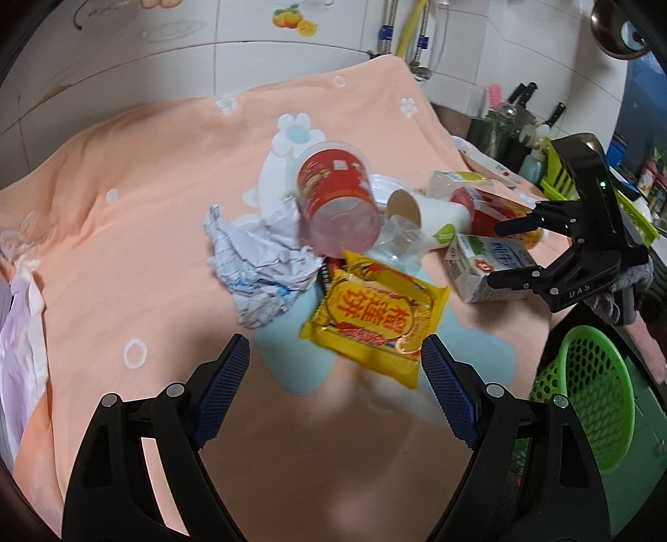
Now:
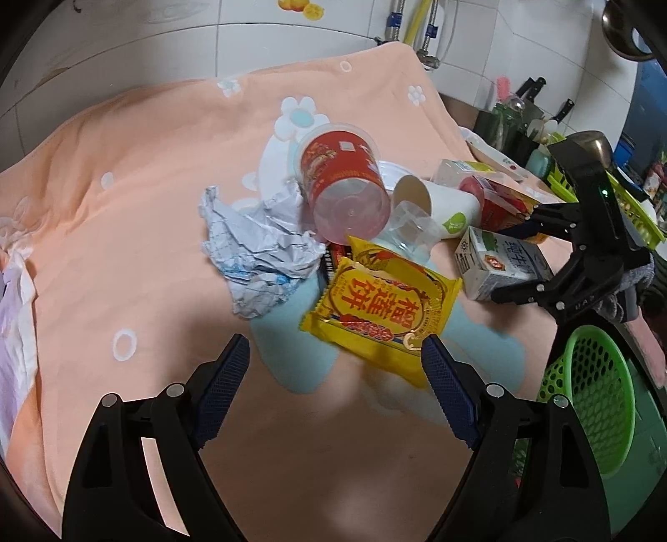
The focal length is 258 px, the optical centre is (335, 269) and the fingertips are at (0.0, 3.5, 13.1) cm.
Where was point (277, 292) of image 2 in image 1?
[279, 303]
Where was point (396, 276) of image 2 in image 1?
[387, 285]
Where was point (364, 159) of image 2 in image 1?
[356, 178]
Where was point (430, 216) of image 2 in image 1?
[420, 228]
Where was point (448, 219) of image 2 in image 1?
[438, 231]
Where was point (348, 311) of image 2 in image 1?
[344, 319]
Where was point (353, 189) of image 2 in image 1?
[346, 207]
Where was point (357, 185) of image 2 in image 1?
[349, 203]
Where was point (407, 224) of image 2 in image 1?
[398, 237]
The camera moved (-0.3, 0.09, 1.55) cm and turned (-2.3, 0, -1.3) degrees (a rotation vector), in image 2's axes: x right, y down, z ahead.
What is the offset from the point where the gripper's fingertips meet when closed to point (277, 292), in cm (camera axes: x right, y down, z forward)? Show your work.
Match in image 1: (279, 303)
Lens distortion: small
Without the rotation = (279, 303) rotated by (2.3, 0, 1.3) degrees = (279, 291)
Shift in x = 279 - 277 = 2 px, too small to triangulate
Estimated depth: about 15.8 cm
Right of the camera = (x - centre x) * depth / focal length = (277 - 335) * 15.8 / 258 = -3.6 cm
Down from the camera = (y - centre y) * depth / focal length = (292 - 269) * 15.8 / 258 = 1.4 cm
From the fingertips = (right, down, depth) - fingertips = (-3.6, 1.4, 15.8) - (0.0, 3.5, 13.1) = (-3.6, -2.1, 2.7) cm
If I closed now, would that point be between the fingertips? no
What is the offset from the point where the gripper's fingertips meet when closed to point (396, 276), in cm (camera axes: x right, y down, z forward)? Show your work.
Match in image 1: (387, 285)
Lens distortion: small
Without the rotation = (387, 285) rotated by (2.3, 0, 1.3) degrees = (387, 276)
Shift in x = 387 - 396 = -9 px, too small to triangulate
Estimated depth: about 16.7 cm
Right of the camera = (x - centre x) * depth / focal length = (396 - 335) * 16.7 / 258 = 3.9 cm
Down from the camera = (y - centre y) * depth / focal length = (276 - 269) * 16.7 / 258 = 0.5 cm
From the fingertips = (right, down, depth) - fingertips = (3.9, 0.5, 16.7) - (0.0, 3.5, 13.1) = (3.9, -3.0, 3.6) cm
If I closed now, would that point be between the fingertips? no
